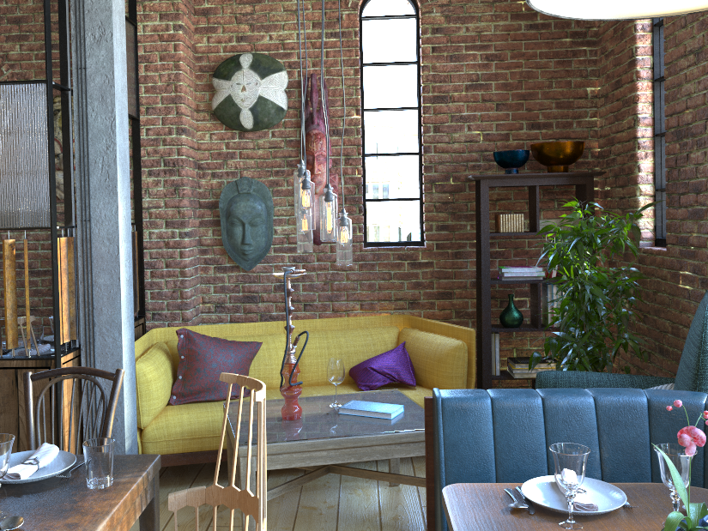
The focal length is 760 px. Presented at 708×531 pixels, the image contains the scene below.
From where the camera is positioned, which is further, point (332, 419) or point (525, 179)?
point (525, 179)

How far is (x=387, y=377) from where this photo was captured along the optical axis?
4.60m

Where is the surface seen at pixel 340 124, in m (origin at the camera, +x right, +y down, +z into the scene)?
(-0.10, -0.95, 5.06)

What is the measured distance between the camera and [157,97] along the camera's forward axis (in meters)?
4.70

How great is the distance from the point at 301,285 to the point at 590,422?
2.84 m

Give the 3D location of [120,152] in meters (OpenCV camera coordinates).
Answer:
(-1.15, -0.56, 3.63)

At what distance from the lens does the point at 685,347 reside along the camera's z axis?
3.06 metres

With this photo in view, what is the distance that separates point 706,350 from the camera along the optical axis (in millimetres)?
2822

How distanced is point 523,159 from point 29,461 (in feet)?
11.3

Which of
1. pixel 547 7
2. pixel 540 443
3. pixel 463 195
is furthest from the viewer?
pixel 463 195

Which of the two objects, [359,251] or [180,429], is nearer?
[180,429]

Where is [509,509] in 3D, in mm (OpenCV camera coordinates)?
(410, 643, 2058)

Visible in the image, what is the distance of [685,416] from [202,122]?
361cm

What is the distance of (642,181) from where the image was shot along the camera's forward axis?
4.39 metres

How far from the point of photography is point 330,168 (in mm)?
5042

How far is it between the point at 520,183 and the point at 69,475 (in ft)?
11.0

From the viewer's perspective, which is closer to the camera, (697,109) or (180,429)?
(697,109)

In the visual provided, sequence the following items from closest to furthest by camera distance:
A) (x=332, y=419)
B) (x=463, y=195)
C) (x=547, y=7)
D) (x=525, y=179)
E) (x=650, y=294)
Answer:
1. (x=547, y=7)
2. (x=332, y=419)
3. (x=650, y=294)
4. (x=525, y=179)
5. (x=463, y=195)

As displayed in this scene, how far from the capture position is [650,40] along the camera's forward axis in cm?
435

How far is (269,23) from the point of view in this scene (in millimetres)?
5028

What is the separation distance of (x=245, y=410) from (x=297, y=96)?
230 cm

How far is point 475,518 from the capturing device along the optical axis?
2.00 m

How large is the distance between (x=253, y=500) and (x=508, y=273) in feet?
9.90
